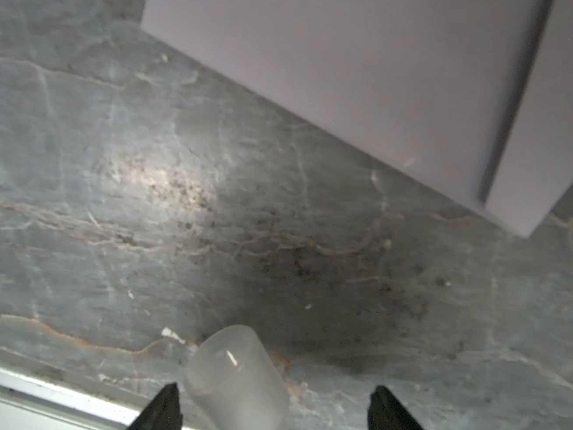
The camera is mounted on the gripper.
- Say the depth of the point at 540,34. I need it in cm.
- around 6.9 cm
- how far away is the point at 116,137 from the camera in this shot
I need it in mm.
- around 78 mm
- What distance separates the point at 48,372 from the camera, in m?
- around 0.108 m
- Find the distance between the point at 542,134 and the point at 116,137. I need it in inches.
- around 4.3 in
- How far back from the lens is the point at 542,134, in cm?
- around 7.6 cm
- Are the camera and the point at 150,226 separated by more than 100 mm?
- no
